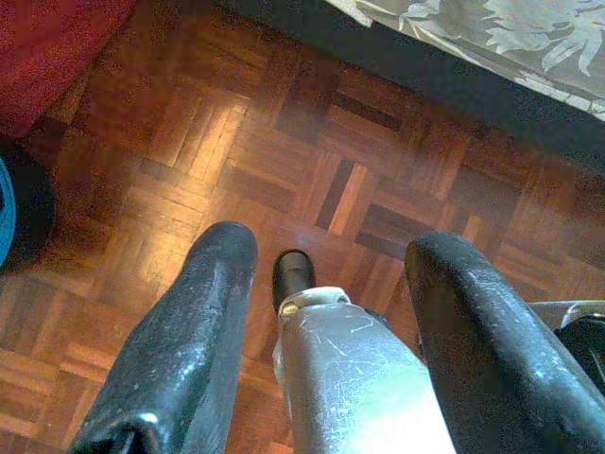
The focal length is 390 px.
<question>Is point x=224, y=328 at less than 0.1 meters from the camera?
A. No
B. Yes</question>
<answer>B. Yes</answer>
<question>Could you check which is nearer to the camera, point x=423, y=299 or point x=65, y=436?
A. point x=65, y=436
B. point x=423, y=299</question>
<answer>B. point x=423, y=299</answer>
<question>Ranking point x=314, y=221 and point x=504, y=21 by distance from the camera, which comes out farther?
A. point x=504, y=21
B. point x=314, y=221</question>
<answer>B. point x=314, y=221</answer>
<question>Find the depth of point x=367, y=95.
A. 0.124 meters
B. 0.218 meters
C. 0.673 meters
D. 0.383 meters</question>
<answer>C. 0.673 meters</answer>
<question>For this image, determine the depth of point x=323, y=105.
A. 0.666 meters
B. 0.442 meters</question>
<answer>A. 0.666 meters</answer>
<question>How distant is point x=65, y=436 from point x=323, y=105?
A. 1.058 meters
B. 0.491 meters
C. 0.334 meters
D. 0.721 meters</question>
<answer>D. 0.721 meters</answer>
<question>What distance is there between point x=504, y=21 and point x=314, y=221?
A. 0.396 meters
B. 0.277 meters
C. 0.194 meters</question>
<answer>A. 0.396 meters</answer>
